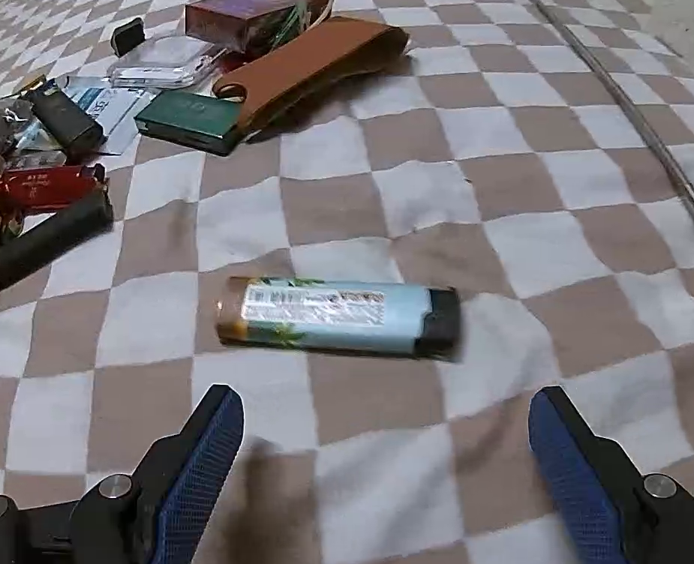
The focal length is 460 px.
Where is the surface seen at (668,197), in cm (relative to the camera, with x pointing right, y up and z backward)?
(15.2, 4.0, -17.9)

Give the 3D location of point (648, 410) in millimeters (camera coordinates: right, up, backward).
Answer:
(95, -42, -121)

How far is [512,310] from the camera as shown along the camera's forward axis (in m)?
0.152

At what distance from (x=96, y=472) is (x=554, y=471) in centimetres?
13.6

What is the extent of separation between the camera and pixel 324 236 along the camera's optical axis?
17.7 cm

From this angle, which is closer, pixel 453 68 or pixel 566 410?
pixel 566 410

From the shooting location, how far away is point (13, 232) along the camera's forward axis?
201 millimetres

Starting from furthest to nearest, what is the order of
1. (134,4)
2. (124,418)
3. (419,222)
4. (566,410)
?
1. (134,4)
2. (419,222)
3. (124,418)
4. (566,410)

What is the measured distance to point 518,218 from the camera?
17.6 cm

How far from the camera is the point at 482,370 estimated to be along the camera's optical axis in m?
0.138

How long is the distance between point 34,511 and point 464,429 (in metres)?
0.114

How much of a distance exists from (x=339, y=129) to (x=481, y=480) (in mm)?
165

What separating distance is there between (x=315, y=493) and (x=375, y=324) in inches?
2.17

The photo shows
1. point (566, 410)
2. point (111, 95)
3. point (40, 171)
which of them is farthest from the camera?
point (111, 95)

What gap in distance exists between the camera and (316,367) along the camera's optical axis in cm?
14.5

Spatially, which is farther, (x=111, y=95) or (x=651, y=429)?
(x=111, y=95)

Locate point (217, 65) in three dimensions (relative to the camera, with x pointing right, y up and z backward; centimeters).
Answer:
(-8.2, 13.1, -25.4)

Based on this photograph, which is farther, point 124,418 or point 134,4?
point 134,4

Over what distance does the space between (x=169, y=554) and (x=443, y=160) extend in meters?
0.181

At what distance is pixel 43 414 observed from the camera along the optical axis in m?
0.140

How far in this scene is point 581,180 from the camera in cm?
18.8

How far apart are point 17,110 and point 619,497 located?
0.350 meters

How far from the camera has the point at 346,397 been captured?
138 millimetres
